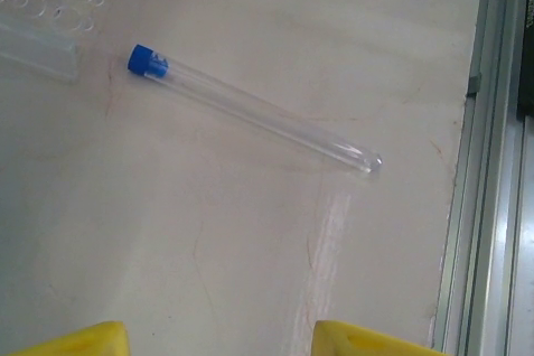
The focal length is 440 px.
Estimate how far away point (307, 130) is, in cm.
27.0
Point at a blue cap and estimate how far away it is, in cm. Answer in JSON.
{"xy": [147, 63], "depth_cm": 24.7}
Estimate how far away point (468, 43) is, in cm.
32.7
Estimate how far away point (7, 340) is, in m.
0.198
